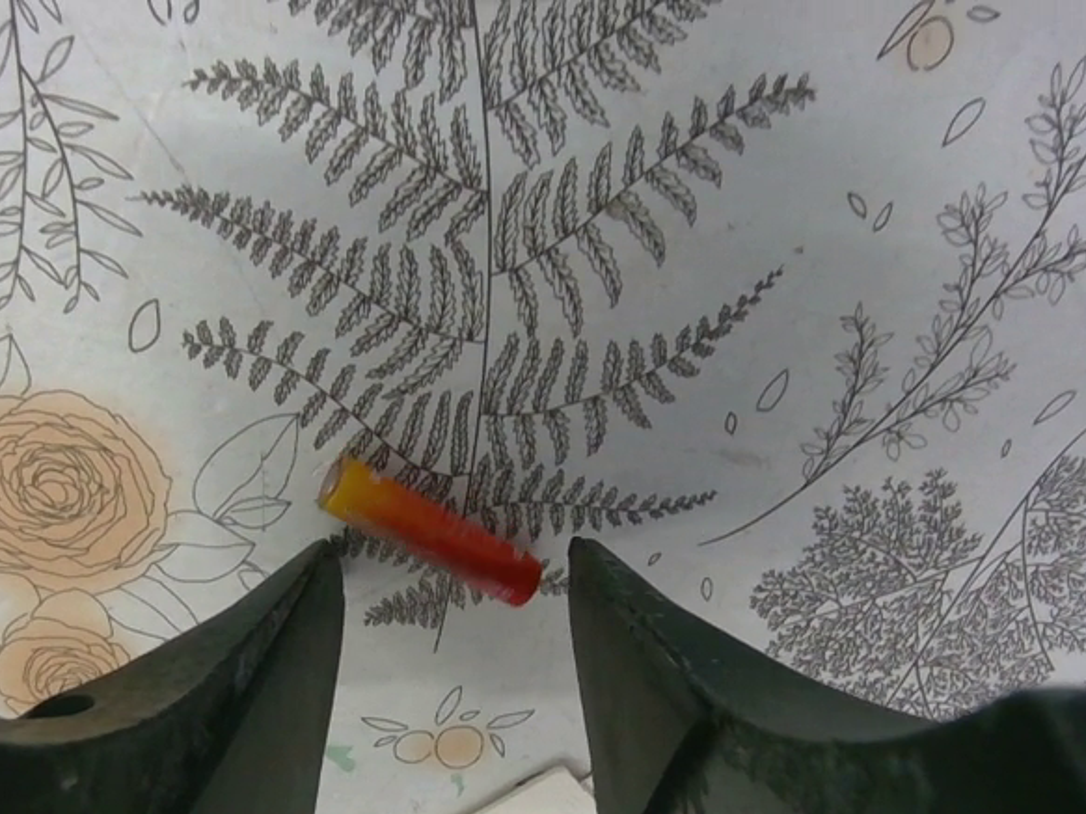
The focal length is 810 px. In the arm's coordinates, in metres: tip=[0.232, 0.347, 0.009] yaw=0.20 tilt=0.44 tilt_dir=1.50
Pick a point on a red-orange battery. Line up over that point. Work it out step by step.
Red-orange battery: at (366, 498)
Going straight down, the gripper lands at: (454, 555)
Error right in the image ≈ -0.015 m
Error up in the image ≈ 0.014 m
Image right, in the arm's axes = (cos(yaw), sin(yaw)) = (cos(0.20), sin(0.20)) = (0.980, 0.199)
Image up, in the arm's axes = (-sin(yaw), cos(yaw)) = (-0.199, 0.980)
Move = error right * image right + error up * image up = -0.015 * (0.980, 0.199) + 0.014 * (-0.199, 0.980) = (-0.017, 0.011) m
Goal = tip + move = (0.232, 0.347) + (-0.017, 0.011) = (0.215, 0.358) m
Distance to move = sqrt((-0.017)^2 + 0.011^2) = 0.02025 m
Lined up before the move (within 0.02 m)? 0.02025 >= 0.02, so no
